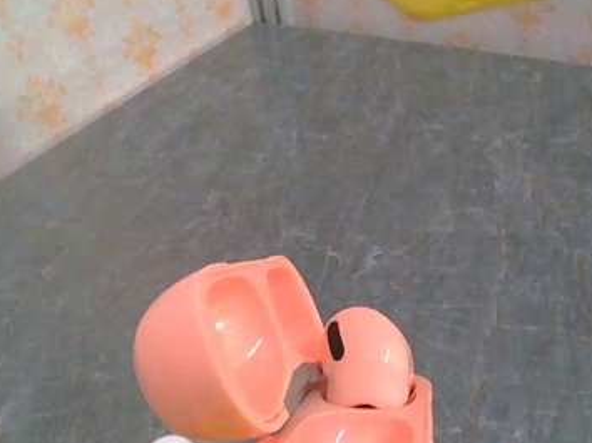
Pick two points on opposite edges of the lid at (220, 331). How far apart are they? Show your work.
Real size: about 2.0 cm
Edge pixels: (192, 275), (271, 432)
Size in the image = sqrt((271 - 192)^2 + (432 - 275)^2) = 176 px
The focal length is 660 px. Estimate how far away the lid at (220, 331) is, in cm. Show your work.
Depth = focal length * real size / size in the image = 660 * 2.0 / 176 = 7.5 cm
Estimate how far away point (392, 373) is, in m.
0.10
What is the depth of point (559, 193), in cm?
49.9
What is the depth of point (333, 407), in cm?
9.5
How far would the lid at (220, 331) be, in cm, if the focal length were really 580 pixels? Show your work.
Depth = focal length * real size / size in the image = 580 * 2.0 / 176 = 6.6 cm
